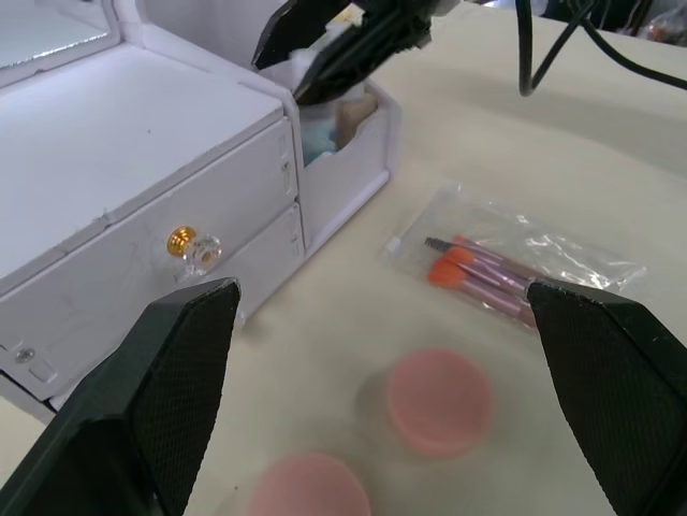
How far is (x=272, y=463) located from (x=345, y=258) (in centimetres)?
14.0

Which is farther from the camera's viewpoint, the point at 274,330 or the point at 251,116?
the point at 274,330

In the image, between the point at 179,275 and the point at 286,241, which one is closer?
the point at 179,275

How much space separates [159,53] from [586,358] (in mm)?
257

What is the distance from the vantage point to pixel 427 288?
0.273 meters

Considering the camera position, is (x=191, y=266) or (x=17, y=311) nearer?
(x=17, y=311)

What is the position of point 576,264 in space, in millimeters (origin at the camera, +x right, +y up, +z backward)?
(161, -10, -283)

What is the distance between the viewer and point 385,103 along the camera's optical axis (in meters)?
0.306

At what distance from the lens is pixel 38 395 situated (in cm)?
15.5

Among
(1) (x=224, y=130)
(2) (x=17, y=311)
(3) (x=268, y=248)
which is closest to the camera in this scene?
(2) (x=17, y=311)

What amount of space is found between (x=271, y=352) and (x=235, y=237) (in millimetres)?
73

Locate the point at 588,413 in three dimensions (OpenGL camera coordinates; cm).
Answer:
(4.6, -3.0, -7.6)

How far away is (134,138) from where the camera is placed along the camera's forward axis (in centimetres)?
18.2

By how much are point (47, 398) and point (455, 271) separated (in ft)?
0.737

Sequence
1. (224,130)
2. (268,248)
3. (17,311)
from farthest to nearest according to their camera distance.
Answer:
(268,248) → (224,130) → (17,311)

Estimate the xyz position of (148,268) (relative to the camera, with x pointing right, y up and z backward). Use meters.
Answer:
(-0.078, -0.007, -0.172)

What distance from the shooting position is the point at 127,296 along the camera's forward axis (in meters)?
0.169

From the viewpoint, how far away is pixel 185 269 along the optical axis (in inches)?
7.40

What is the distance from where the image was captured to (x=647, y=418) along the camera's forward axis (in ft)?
0.202

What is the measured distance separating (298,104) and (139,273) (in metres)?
0.133

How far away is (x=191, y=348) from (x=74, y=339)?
0.375ft

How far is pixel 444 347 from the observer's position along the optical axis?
0.792 feet

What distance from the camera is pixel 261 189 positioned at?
211mm
